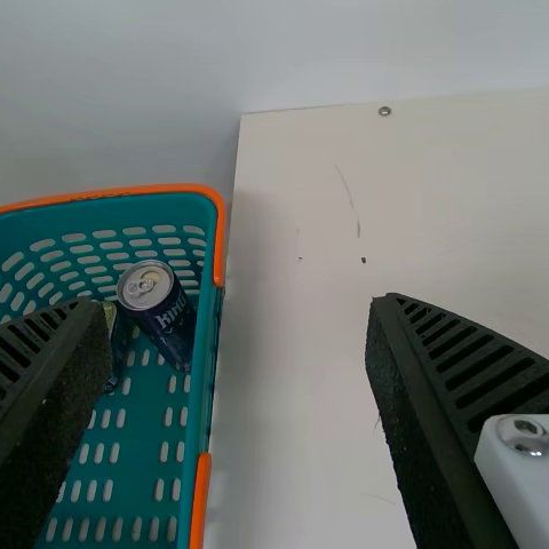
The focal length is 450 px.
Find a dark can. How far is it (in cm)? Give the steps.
Pixel: (151, 296)
Edge pixels: (144, 332), (186, 296)
Size in pixels = √((186 − 144)² + (332 − 296)²) = 55 px
Physical size ≈ 5.2 cm
Distance = focal length × physical size / size in pixels = 450 × 5.2 / 55 = 42.5 cm
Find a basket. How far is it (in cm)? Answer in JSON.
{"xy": [20, 257], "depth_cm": 47.7}
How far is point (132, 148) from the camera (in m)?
0.597
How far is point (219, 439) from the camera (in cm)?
33.9
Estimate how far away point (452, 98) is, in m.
0.506
